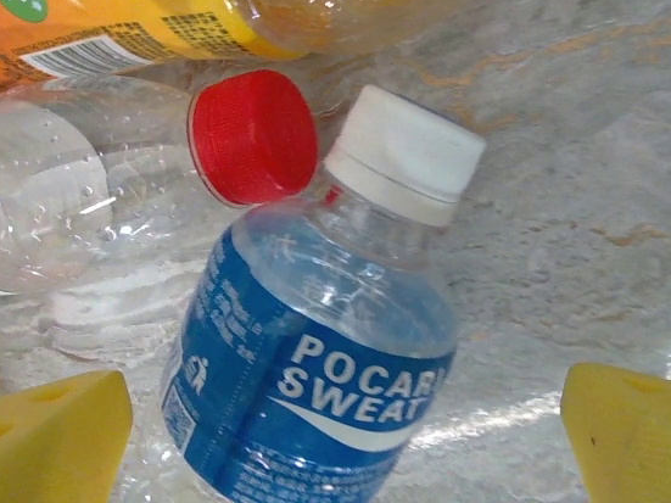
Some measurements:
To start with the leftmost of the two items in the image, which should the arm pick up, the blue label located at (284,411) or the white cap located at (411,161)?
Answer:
The blue label
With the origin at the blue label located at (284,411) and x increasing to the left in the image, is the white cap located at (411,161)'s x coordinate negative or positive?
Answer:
Negative
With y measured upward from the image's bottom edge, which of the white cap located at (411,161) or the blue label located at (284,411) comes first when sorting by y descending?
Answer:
The white cap
